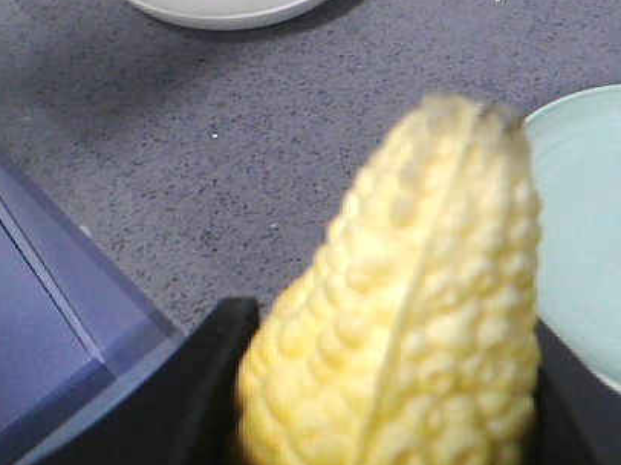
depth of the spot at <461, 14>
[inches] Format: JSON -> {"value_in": 20.1}
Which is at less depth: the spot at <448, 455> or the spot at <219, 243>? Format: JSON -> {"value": "spot at <448, 455>"}
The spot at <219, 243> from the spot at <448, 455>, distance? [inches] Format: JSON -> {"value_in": 13.5}
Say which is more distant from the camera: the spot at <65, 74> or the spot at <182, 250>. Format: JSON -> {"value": "spot at <65, 74>"}
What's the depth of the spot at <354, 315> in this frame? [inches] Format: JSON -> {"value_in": 3.3}
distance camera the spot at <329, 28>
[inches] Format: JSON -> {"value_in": 20.2}
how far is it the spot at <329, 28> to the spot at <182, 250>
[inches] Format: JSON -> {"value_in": 7.7}
